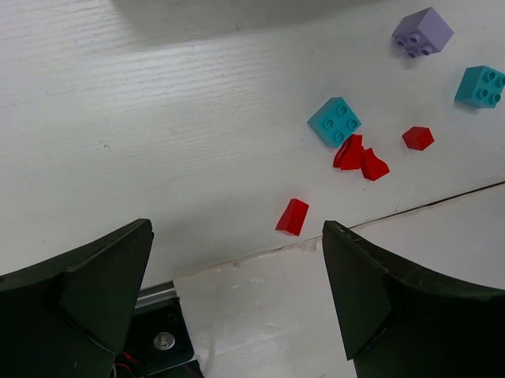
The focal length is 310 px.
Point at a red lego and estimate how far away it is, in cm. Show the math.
Position in the image: (292, 220)
Edges: (287, 232), (298, 200)
Size in the image = sqrt((298 - 287)^2 + (232 - 200)^2) = 34 px
True size ≈ 3.2 cm
Distance = focal length * true size / size in the image = 310 * 3.2 / 34 = 29.2 cm
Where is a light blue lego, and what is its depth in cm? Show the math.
Position in the image: (334, 122)
Edges: (319, 137), (349, 108)
Size in the image = sqrt((349 - 319)^2 + (137 - 108)^2) = 42 px
True size ≈ 3.5 cm
Distance = focal length * true size / size in the image = 310 * 3.5 / 42 = 25.8 cm
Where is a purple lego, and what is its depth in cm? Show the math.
Position in the image: (423, 33)
Edges: (405, 17), (439, 51)
Size in the image = sqrt((439 - 405)^2 + (51 - 17)^2) = 48 px
True size ≈ 4.2 cm
Distance = focal length * true size / size in the image = 310 * 4.2 / 48 = 27.1 cm
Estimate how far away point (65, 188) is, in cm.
24.9
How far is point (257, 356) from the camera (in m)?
0.333
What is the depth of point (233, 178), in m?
0.278
